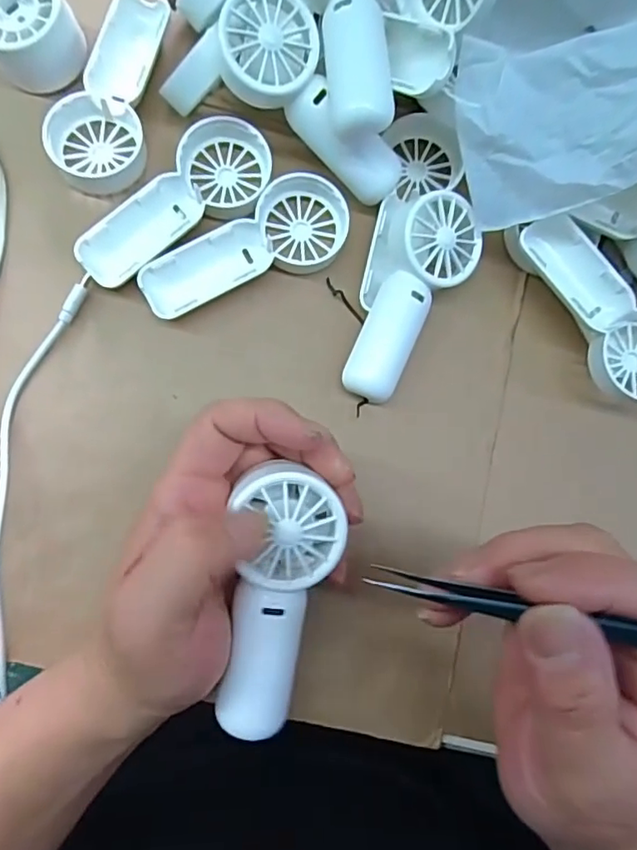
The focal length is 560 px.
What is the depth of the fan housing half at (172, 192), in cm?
29.0
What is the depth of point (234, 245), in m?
0.282
